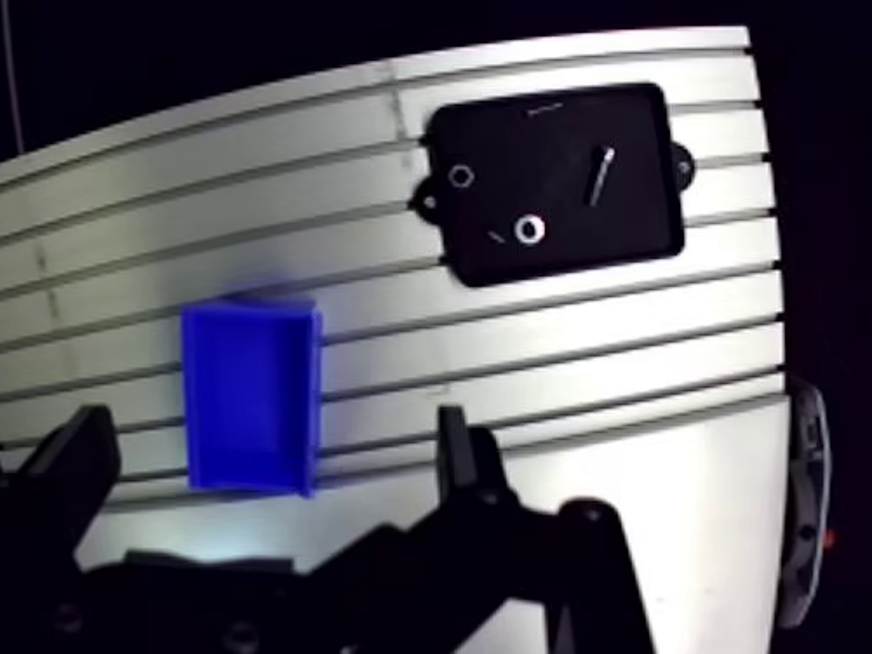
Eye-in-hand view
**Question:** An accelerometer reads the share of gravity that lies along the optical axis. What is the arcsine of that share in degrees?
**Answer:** 79°

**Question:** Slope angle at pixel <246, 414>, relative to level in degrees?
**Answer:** 3°

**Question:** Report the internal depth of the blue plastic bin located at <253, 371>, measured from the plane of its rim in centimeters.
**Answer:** 7.3 cm

